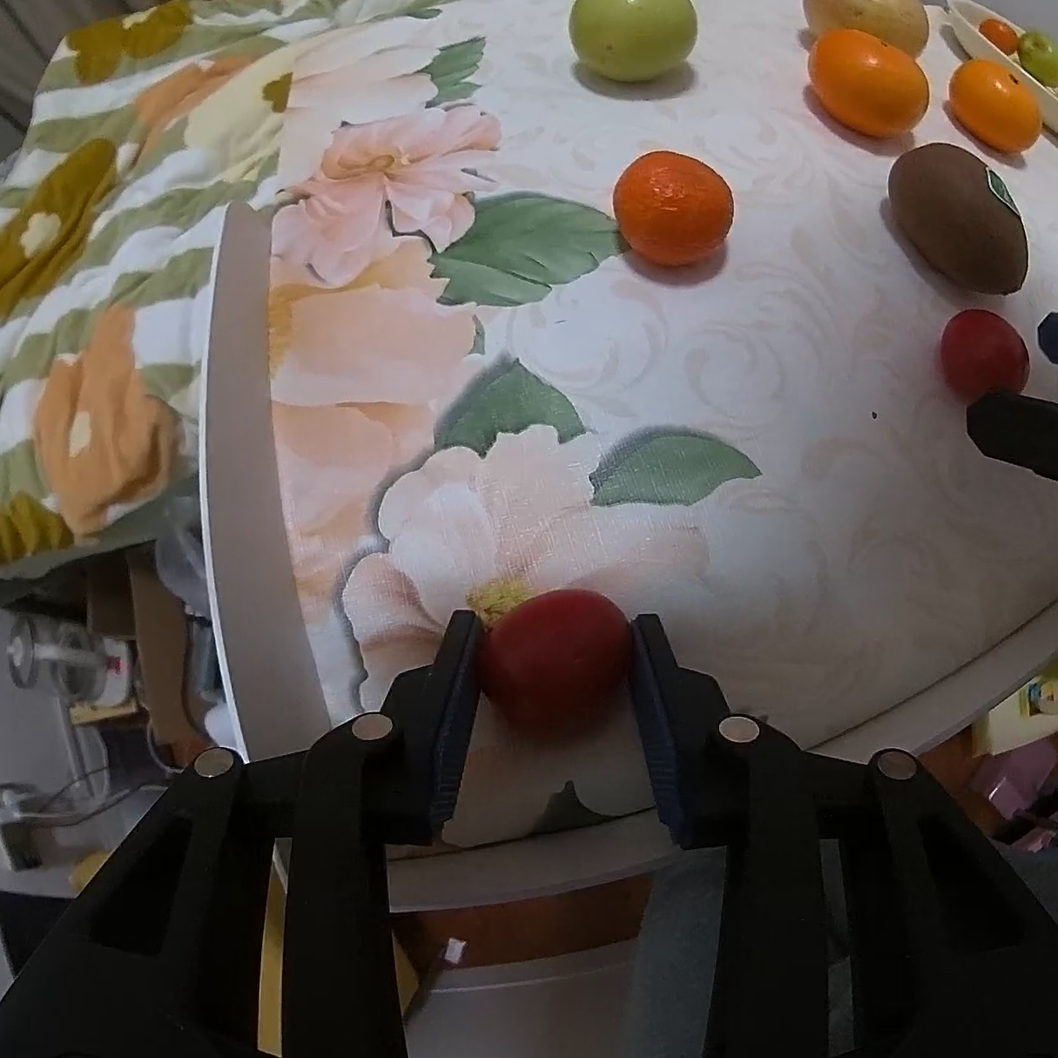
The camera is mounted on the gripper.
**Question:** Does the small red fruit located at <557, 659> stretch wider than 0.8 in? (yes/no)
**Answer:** yes

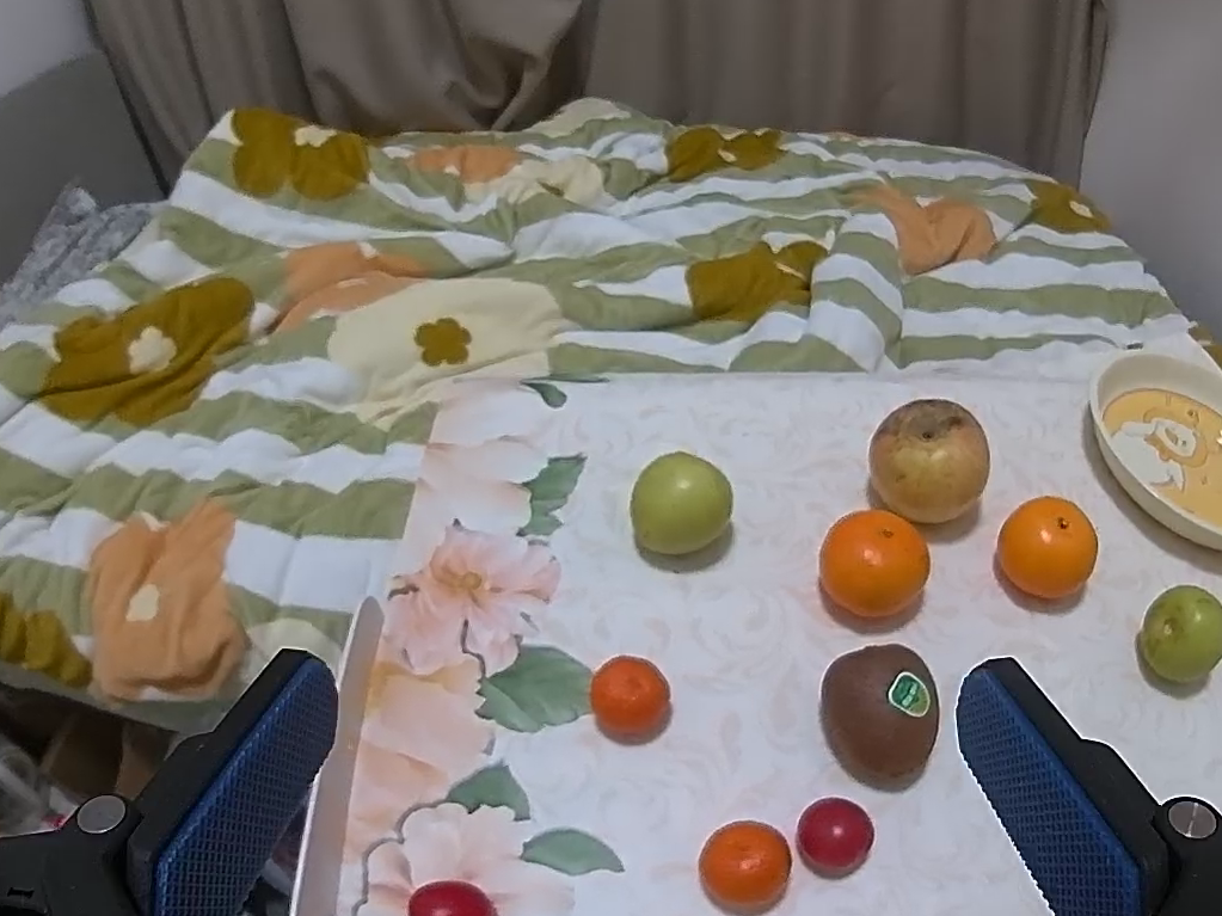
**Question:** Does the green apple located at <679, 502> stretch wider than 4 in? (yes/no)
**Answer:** no

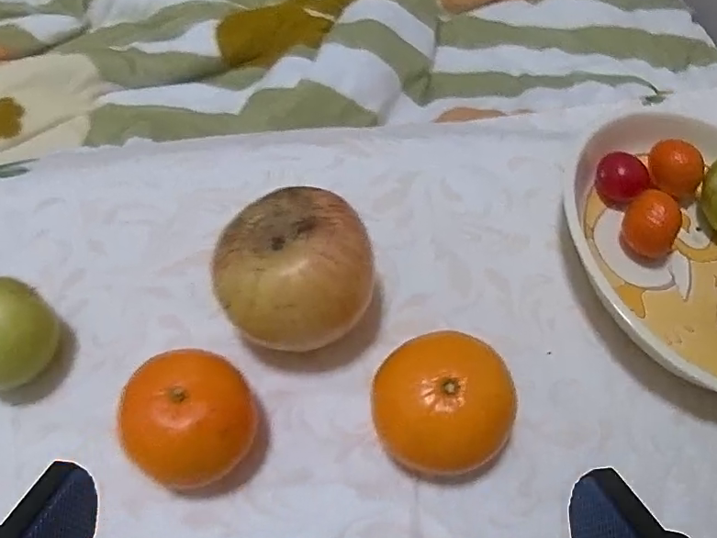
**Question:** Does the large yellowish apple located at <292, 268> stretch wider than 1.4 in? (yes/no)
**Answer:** yes

